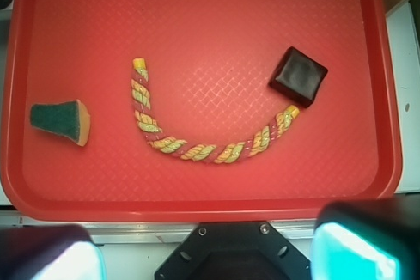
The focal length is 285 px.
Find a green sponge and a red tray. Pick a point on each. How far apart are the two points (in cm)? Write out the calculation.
Green sponge: at (61, 122), depth ≈ 26.8 cm
Red tray: at (198, 176), depth ≈ 28.4 cm
Difference across the image ≈ 14.2 cm
Depth difference = 28.4 - 26.8 = 1.6 cm
Distance = sqrt(difference across the image^2 + depth difference^2) = sqrt(14.2^2 + 1.6^2) = 14.3 cm
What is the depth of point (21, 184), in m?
0.277
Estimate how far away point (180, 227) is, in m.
0.279
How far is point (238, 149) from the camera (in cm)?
28.3
